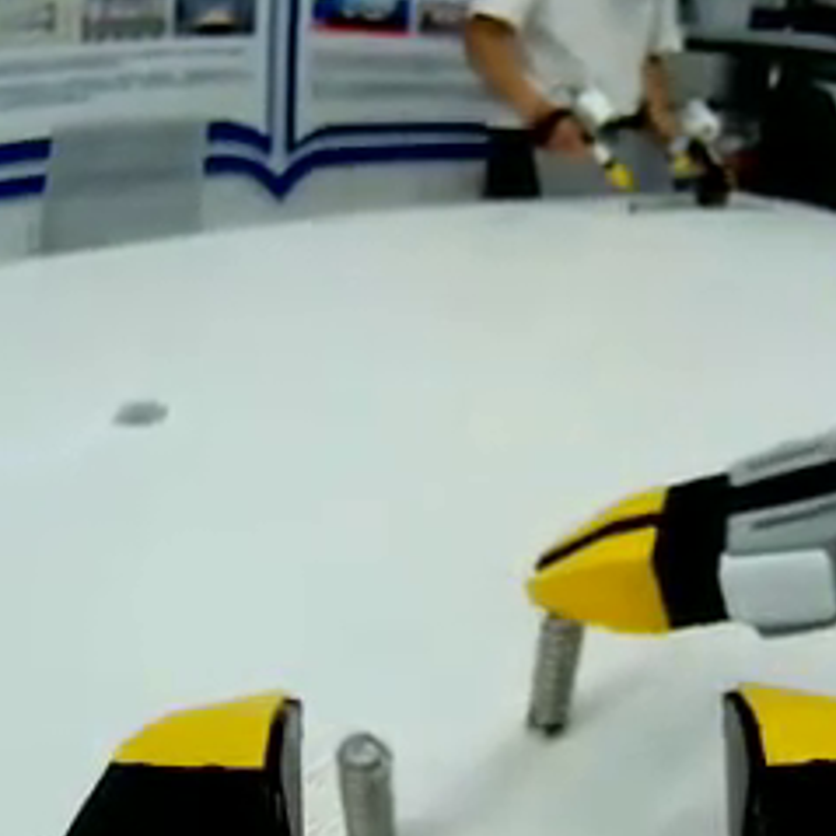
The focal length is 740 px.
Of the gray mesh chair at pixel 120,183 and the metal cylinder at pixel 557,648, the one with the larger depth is the gray mesh chair.
